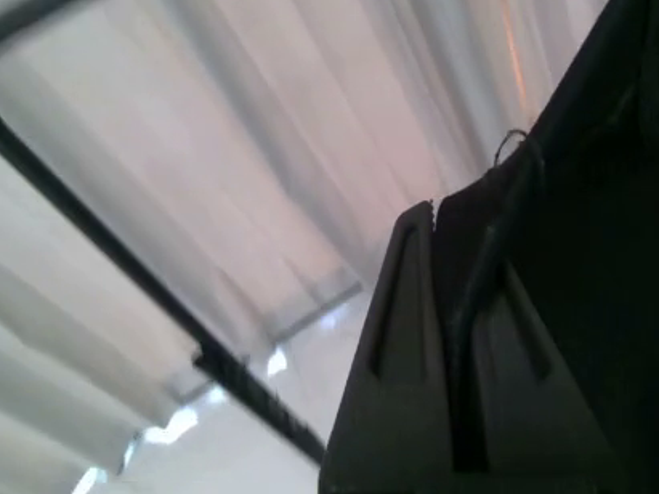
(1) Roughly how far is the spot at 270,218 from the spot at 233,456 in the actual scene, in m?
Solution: Somewhere around 0.672 metres.
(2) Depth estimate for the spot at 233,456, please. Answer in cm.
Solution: Maybe 145.9 centimetres.
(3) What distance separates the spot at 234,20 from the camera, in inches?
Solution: About 39.1 inches from the camera.
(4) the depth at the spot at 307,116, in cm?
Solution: That's 113.6 centimetres.
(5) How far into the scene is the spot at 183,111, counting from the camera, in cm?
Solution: The depth is 106.6 centimetres.
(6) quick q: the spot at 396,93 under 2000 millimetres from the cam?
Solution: yes
